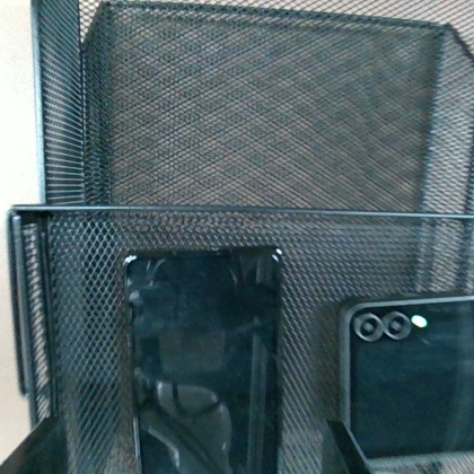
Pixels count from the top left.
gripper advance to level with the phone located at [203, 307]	38 mm
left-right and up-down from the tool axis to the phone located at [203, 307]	right: 0 mm, up: 40 mm
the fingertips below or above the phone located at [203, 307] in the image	below
